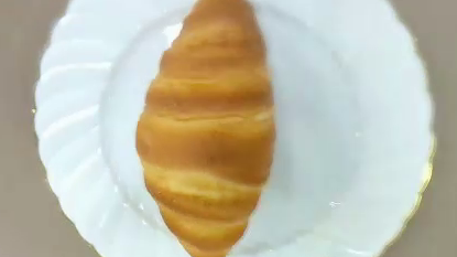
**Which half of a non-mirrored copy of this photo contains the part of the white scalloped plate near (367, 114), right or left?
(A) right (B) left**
(A)

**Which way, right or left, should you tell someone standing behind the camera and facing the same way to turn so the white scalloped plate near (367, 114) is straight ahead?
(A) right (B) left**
(A)

